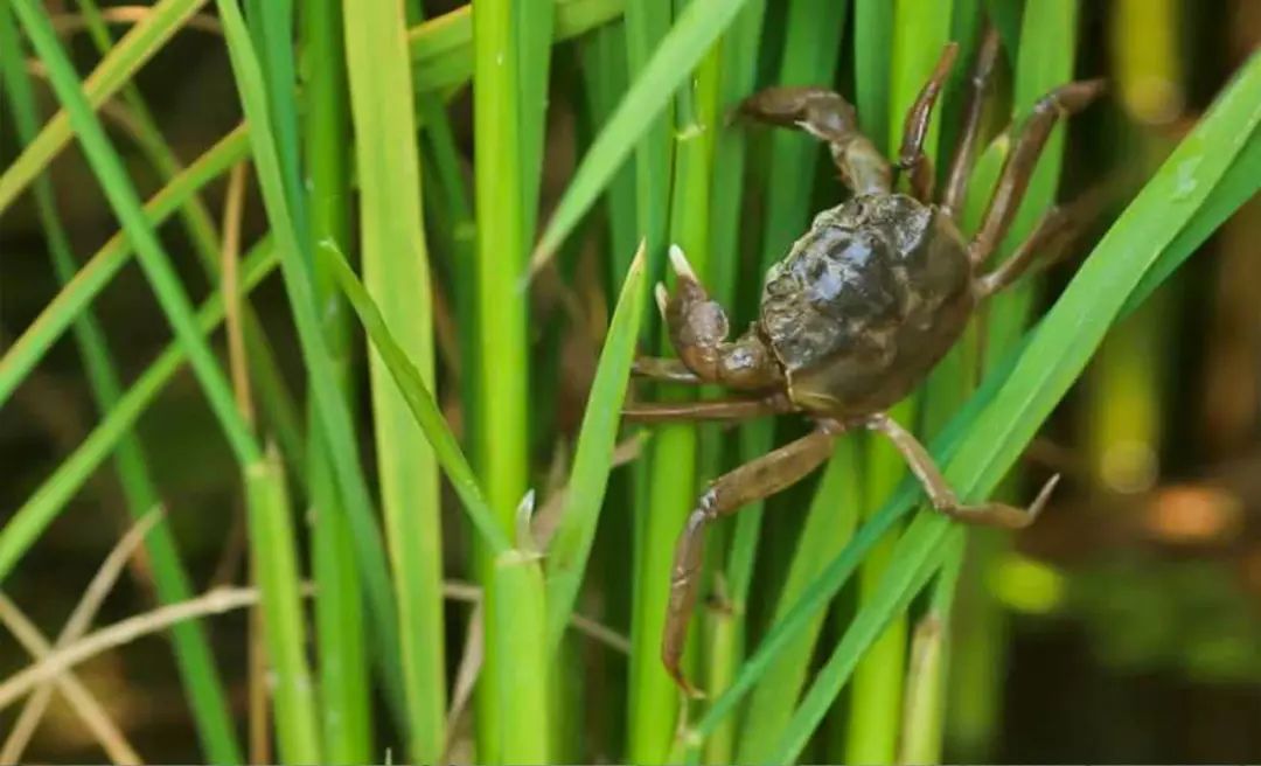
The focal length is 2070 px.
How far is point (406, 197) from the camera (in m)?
0.281
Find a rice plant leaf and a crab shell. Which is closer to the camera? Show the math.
Rice plant leaf: at (592, 457), depth ≈ 27.1 cm
Crab shell: at (866, 303), depth ≈ 29.9 cm
Compare the depths: 27.1 < 29.9
Closer to the camera: rice plant leaf
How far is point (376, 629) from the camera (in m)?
0.316
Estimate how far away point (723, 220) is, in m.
0.285
